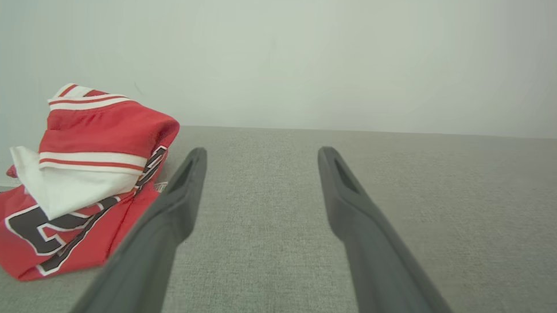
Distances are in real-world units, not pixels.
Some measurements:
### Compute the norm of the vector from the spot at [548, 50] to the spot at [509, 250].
Best guess: 61.3 cm.

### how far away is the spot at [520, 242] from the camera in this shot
Roughly 27.3 cm from the viewpoint.

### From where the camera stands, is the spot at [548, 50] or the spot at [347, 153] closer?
It's the spot at [347, 153].

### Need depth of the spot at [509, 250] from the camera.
26.5 cm or so.

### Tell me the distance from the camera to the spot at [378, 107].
66.2 cm or so.

